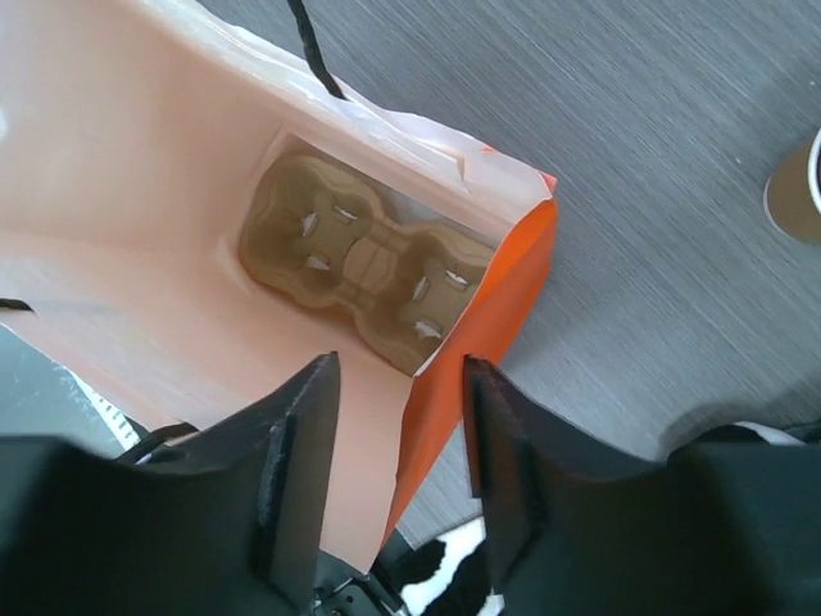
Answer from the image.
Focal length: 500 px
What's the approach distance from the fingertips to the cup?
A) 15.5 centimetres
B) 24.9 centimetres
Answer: A
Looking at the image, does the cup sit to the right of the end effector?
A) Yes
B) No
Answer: A
